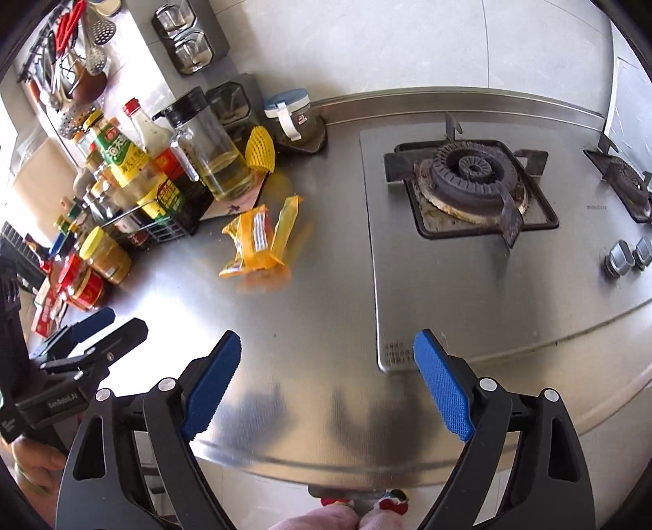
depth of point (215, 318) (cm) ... 27.0
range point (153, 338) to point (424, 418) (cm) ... 34.0
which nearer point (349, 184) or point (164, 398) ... point (164, 398)
